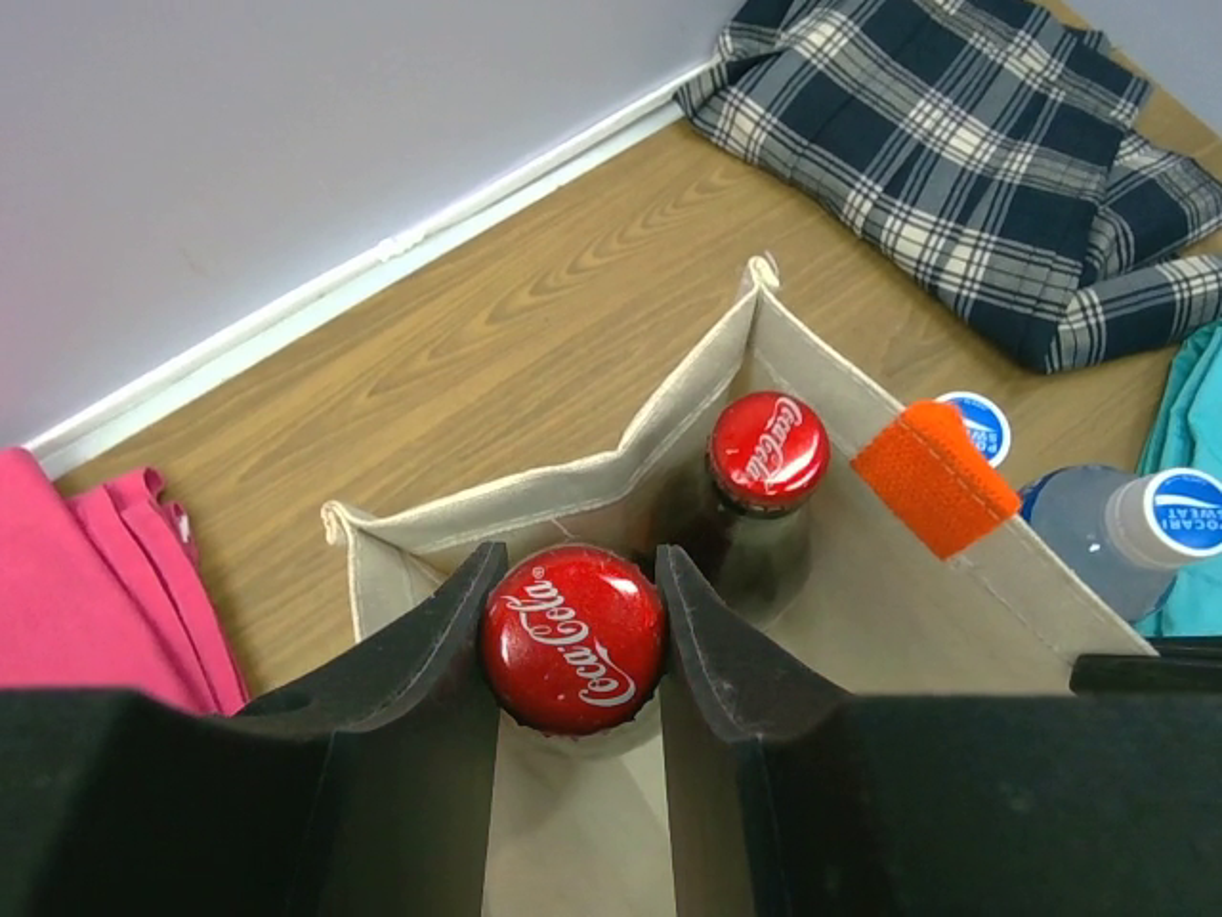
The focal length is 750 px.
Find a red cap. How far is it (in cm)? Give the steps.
Pixel: (770, 449)
Edge pixels: (716, 424), (822, 477)
Apparent size = √((822 − 716)² + (477 − 424)²) = 119 px
Physical size ≈ 2.7 cm
Distance = focal length × physical size ÷ apparent size = 750 × 2.7 ÷ 119 = 17.0 cm
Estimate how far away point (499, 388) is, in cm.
48.8
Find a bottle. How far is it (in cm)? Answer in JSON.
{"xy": [1121, 530], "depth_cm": 24.6}
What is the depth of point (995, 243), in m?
0.453
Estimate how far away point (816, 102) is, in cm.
49.5
